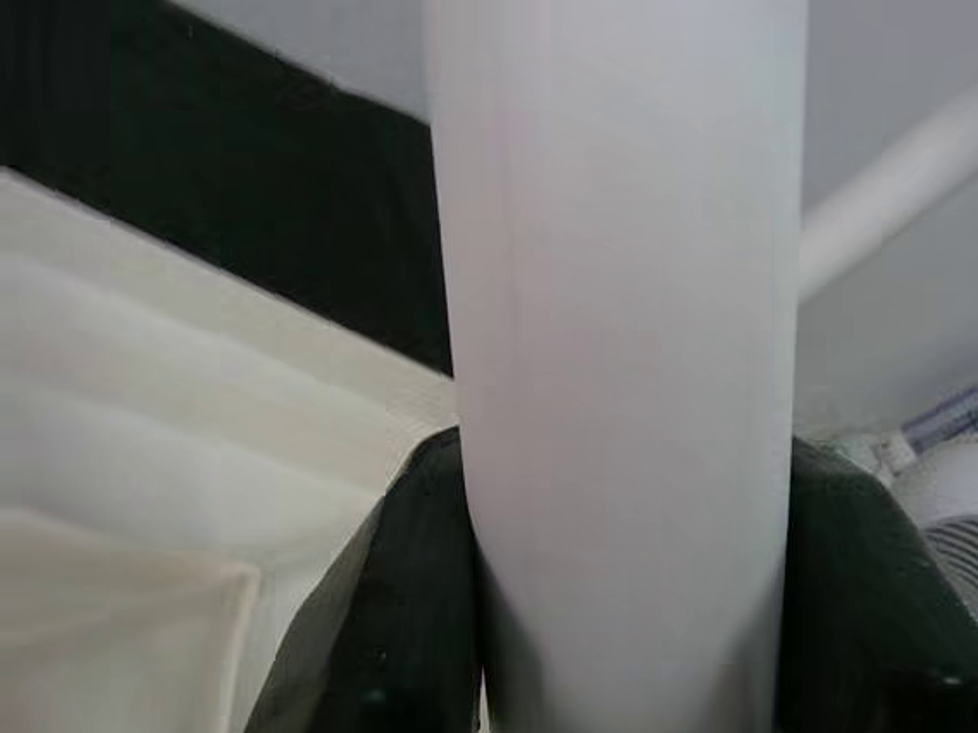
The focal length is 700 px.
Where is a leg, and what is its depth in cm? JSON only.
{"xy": [620, 431], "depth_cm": 6.0}
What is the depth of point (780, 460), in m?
0.066
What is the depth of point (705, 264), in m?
0.059
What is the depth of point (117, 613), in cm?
20.7
